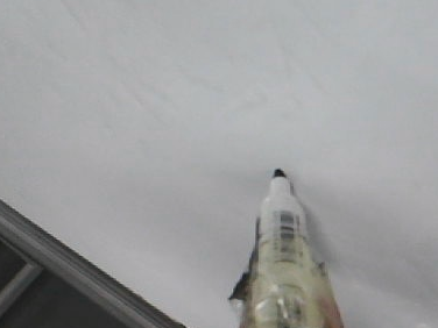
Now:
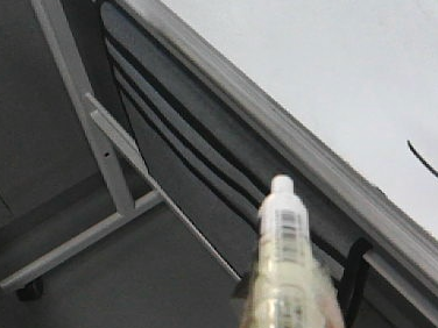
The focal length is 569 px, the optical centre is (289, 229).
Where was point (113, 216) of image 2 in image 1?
[25, 269]
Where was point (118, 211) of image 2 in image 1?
[29, 262]
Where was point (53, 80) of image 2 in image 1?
out of view
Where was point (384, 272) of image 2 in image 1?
out of view
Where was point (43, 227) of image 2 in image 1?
out of view
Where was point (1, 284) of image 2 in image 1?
out of view
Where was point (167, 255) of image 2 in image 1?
hidden
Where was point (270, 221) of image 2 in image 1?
moved
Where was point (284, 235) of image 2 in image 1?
moved
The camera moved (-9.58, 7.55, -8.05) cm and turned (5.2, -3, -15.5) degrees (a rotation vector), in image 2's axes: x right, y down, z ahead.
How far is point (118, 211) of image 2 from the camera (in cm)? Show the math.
Same point in image 1: (29, 262)
Lens distortion: small
With the camera's turn undone = (29, 262) rotated by (-5.2, 3, 15.5) degrees = (57, 247)
Disparity in x = 57 - 118 = -61 px
Pixels from centre = 57 - 289 = -232 px
Depth = (focal length · move right - pixels from centre · move ahead) / disparity = (569 · (-9.58) - (-232) · (-8.05)) / (-61) = (-5451.02 - 1867.6) / (-61) = -7318.62 / (-61) = 120.0 cm
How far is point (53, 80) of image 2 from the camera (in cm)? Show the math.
Same point in image 1: out of view, so can't triangulate
Depth by eye ≈ 95.9 cm
